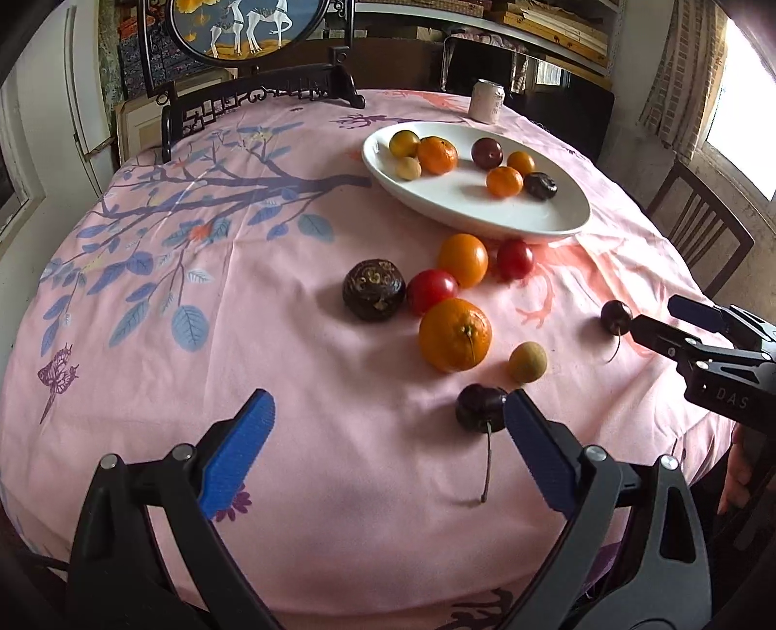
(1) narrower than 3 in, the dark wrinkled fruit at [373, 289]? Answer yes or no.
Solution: yes
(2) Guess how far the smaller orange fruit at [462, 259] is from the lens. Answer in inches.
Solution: 7.5
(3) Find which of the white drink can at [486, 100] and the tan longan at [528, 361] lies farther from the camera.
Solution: white drink can
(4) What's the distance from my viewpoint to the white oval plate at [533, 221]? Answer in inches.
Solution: 10.4
